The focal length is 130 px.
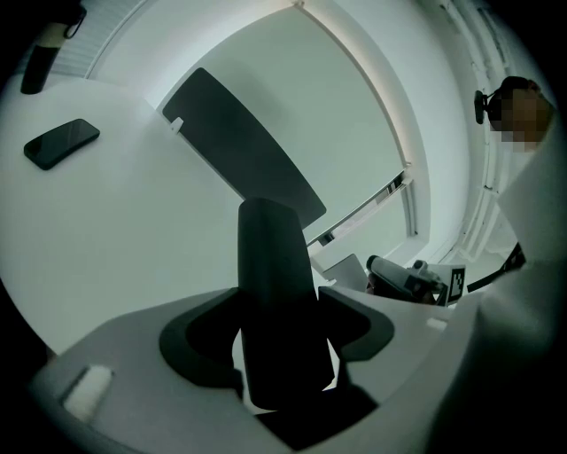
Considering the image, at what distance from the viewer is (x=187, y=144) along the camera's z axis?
0.399m

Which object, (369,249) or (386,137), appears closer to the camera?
(386,137)

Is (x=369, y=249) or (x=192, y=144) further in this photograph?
(x=369, y=249)

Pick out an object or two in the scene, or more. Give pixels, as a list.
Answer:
- glasses case (275, 293)

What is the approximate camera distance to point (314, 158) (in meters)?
0.633

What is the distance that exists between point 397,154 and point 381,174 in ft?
0.628

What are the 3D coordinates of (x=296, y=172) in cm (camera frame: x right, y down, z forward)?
(5.1, -21.3, 50.4)

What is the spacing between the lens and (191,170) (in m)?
0.349

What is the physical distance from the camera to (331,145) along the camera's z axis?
610mm

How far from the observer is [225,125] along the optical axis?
0.390m

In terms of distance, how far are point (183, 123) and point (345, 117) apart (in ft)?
2.411

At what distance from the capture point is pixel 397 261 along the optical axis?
1124 mm

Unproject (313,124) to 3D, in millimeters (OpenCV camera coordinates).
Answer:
(145, -493, 548)

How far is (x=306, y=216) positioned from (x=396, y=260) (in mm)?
1272

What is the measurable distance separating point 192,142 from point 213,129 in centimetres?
9.4

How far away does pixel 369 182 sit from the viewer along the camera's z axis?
750 mm

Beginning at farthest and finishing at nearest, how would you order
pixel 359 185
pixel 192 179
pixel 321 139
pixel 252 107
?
1. pixel 359 185
2. pixel 321 139
3. pixel 252 107
4. pixel 192 179

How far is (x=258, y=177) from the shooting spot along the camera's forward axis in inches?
19.64
